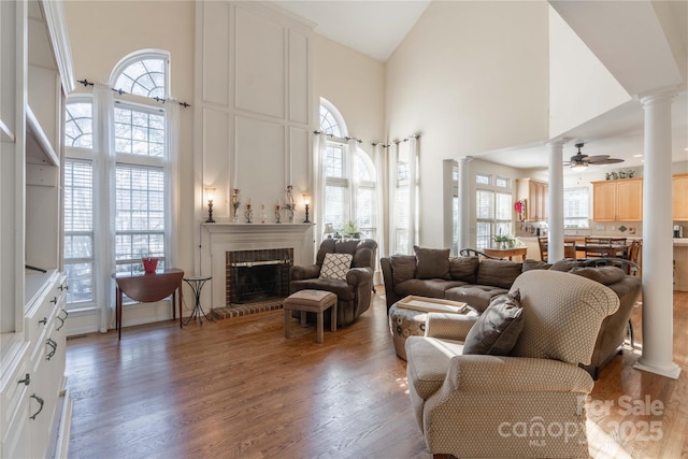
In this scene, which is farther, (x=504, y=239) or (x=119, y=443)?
(x=504, y=239)

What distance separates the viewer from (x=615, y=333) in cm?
270

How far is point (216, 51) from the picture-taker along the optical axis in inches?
184

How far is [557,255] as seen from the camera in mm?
4445

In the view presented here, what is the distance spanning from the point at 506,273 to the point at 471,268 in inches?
17.4

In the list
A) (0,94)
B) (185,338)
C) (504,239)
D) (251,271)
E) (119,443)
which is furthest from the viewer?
(504,239)

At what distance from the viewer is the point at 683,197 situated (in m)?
6.39

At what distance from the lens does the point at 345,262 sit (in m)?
4.63

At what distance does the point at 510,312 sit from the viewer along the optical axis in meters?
1.65

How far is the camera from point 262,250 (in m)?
5.09

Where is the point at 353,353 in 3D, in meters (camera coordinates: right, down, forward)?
(0.09, 1.20, 3.19)

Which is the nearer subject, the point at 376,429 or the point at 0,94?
the point at 0,94

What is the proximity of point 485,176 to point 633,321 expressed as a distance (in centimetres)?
375

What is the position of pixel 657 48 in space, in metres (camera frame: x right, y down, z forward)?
(1.93, -1.11, 2.02)

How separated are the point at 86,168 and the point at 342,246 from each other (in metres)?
3.32

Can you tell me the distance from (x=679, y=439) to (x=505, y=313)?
1.42 meters

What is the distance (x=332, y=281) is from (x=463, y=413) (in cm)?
280

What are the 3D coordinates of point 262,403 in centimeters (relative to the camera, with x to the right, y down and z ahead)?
(-57, 122, 230)

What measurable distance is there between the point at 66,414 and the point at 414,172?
18.3 feet

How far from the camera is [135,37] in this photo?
4.12 m

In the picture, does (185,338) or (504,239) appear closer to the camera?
(185,338)

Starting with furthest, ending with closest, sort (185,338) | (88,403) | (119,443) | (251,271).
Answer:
(251,271) > (185,338) > (88,403) > (119,443)

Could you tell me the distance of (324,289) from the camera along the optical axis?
4.10m
